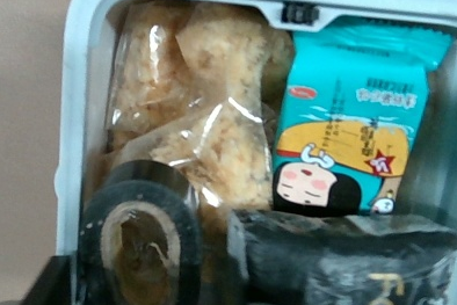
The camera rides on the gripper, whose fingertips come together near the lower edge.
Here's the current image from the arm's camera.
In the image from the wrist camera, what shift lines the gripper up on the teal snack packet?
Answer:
0.076 metres to the right, then 0.080 metres up
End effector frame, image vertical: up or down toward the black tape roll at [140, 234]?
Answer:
up
